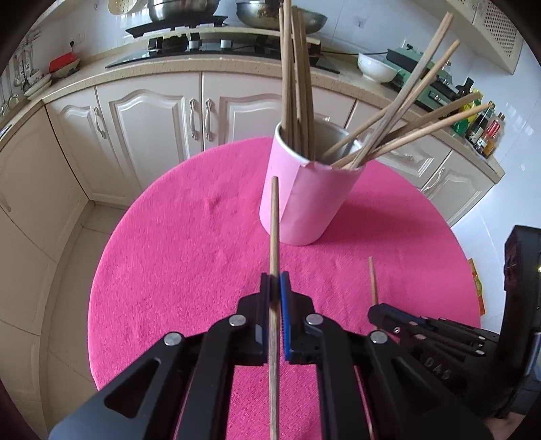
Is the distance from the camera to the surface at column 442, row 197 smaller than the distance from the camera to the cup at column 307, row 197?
nope
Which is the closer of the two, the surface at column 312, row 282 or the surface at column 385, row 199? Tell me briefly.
Going with the surface at column 312, row 282.
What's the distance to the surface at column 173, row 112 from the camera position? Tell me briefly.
Depth: 50.0cm.
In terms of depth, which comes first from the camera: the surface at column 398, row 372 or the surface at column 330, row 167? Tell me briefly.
The surface at column 398, row 372 sits closer.
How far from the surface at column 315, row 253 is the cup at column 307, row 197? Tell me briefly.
Best guess: 8.2cm.
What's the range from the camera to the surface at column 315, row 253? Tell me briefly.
I'd say 22.2cm.
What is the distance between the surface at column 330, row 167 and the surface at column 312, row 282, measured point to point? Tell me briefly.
About 11.8cm apart.
